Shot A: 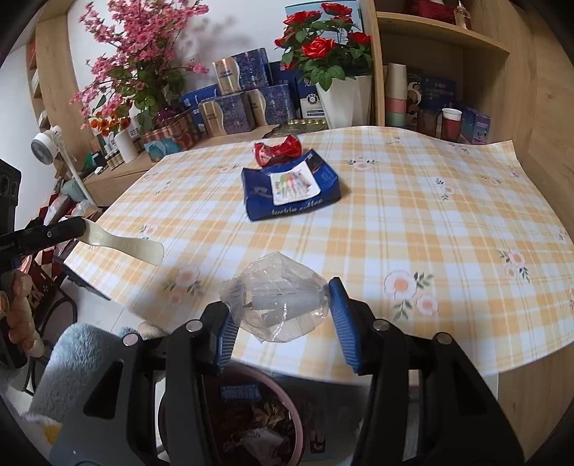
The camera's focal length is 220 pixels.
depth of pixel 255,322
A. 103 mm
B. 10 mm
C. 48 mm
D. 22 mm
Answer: A.
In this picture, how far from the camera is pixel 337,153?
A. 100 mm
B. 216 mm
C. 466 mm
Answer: C.
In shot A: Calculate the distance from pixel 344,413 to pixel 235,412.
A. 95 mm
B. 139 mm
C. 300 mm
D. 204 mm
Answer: C.
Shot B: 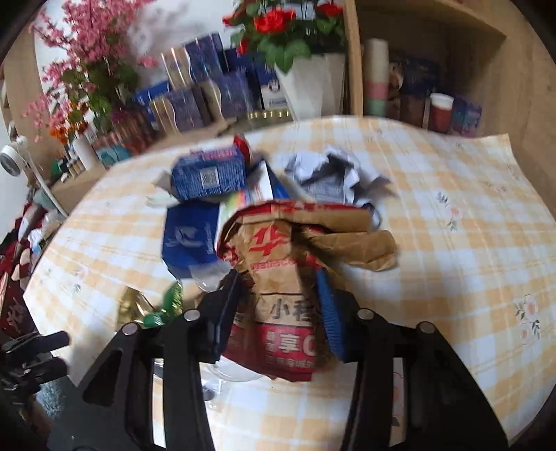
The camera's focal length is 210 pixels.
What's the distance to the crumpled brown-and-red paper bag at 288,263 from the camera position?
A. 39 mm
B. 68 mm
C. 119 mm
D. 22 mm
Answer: C.
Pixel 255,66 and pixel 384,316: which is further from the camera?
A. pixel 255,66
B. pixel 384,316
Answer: A.
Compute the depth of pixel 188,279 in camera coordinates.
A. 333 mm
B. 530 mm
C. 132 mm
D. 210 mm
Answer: D.
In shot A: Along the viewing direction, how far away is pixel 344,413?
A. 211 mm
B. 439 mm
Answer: B.
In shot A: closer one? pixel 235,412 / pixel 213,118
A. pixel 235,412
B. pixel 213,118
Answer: A.
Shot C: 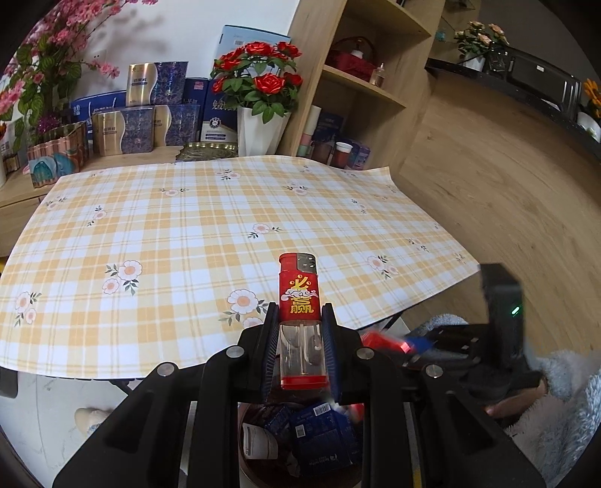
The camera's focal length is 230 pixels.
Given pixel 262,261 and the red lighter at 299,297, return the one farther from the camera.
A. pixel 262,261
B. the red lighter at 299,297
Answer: A.
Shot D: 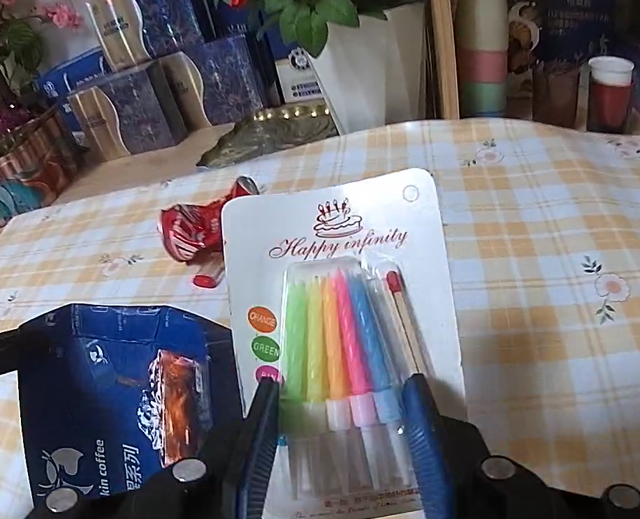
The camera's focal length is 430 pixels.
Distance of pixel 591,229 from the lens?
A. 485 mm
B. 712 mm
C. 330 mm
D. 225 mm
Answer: C.
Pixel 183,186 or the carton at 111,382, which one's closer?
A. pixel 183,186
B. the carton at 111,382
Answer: B.
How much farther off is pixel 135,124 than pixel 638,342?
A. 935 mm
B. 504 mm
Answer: B.
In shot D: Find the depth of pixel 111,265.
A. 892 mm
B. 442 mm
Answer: B.
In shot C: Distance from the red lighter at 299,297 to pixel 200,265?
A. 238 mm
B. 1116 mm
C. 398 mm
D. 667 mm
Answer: A.
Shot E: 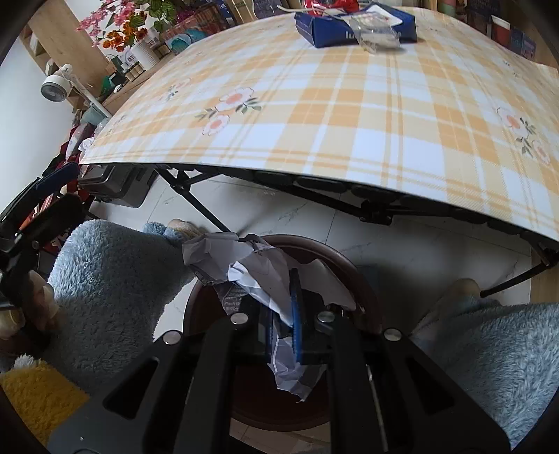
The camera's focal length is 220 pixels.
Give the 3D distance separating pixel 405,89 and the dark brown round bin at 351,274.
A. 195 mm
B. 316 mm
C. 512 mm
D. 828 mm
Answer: A.
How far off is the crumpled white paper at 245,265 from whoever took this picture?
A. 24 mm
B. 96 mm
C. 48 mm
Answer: B.
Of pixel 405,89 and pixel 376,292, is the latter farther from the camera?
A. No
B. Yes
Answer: B.
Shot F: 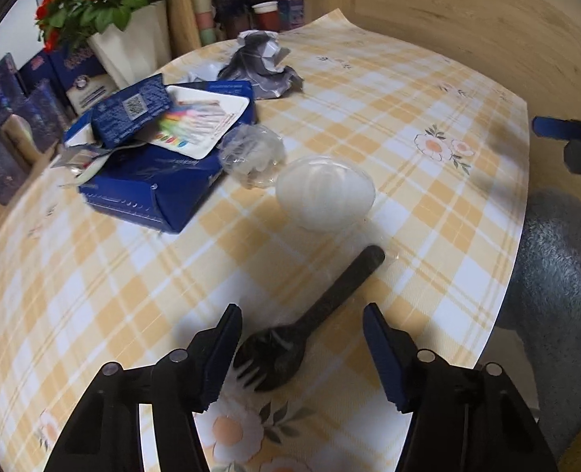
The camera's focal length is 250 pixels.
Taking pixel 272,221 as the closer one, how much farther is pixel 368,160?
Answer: 26 mm
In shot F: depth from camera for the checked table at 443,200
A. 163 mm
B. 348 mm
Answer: A.
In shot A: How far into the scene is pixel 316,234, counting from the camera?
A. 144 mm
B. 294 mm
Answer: B.
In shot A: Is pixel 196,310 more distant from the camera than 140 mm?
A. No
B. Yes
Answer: B.
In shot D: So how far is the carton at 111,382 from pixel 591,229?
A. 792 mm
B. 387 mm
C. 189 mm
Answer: B.
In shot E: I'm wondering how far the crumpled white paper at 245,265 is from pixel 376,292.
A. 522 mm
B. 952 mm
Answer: A.
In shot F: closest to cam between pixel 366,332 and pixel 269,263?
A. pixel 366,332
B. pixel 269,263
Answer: A.
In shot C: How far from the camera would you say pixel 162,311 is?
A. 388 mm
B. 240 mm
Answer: B.
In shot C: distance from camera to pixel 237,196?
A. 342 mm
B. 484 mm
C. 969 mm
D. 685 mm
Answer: B.
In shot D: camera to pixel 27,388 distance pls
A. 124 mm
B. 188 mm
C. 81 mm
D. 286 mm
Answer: B.
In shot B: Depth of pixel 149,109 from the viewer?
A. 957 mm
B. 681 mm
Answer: B.
